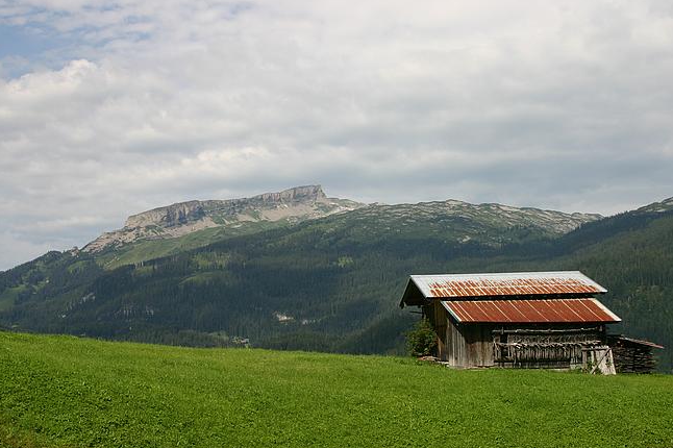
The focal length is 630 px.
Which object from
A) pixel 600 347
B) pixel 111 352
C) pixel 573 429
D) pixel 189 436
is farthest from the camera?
pixel 600 347

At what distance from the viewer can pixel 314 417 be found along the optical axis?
28.5 metres

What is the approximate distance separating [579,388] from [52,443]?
2951cm

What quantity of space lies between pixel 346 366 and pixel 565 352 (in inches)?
838

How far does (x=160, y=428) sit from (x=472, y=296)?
37315 mm

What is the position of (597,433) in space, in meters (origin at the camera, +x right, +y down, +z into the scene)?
(12.75, 10.26, 30.50)

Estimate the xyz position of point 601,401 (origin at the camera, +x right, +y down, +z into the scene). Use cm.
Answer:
(1482, 994, 3489)

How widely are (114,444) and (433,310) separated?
41.3 m

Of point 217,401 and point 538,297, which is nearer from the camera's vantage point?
point 217,401

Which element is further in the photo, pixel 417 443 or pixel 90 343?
pixel 90 343

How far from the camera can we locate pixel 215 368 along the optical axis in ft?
121

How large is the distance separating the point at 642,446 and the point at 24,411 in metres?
27.2

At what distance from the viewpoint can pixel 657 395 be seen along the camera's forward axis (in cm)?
3744

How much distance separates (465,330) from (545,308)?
7891mm

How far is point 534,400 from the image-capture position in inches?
1331

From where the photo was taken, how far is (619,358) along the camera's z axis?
178ft

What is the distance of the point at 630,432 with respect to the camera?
31.1 m

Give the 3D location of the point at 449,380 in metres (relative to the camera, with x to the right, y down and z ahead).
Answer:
(6.95, 9.65, 38.48)

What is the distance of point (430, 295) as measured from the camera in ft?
184

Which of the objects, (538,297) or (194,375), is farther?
(538,297)

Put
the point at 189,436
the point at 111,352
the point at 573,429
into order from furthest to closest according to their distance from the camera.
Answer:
the point at 111,352, the point at 573,429, the point at 189,436

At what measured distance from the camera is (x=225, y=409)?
27.7 metres

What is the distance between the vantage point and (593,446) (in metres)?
29.1
